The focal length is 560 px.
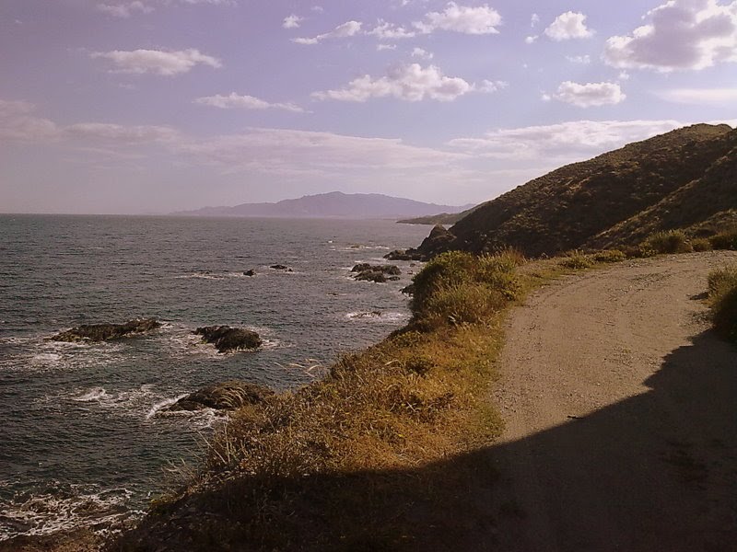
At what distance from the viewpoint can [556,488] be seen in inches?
254

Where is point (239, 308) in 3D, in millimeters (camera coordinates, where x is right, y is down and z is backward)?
(-9290, 2347, -40250)

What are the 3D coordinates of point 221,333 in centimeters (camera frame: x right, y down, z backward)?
(-798, 313, -3047)

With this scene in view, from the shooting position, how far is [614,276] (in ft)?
70.2

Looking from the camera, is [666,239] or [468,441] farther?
[666,239]

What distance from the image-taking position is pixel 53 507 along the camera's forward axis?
14.4 meters

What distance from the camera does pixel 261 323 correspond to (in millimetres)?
35375

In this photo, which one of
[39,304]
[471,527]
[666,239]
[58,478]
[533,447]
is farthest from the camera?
[39,304]

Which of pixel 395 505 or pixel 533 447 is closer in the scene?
pixel 395 505

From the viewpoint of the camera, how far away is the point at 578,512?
234 inches

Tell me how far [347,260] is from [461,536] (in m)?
72.0

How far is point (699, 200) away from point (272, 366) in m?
30.8

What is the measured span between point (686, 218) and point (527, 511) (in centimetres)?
3618

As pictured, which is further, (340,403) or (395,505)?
(340,403)

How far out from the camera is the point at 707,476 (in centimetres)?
655

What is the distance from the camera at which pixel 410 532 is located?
5.60 meters

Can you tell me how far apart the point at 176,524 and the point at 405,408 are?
3877 mm

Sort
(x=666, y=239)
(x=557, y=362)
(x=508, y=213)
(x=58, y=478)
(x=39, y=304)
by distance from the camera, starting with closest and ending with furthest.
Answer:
(x=557, y=362) < (x=58, y=478) < (x=666, y=239) < (x=39, y=304) < (x=508, y=213)

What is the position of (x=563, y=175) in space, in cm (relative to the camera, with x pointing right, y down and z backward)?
(2345, -1214, -6750)

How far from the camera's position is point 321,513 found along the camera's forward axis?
19.1 ft

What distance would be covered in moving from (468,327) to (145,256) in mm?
72208

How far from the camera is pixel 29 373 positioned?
2450 cm

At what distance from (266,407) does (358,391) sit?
144 cm
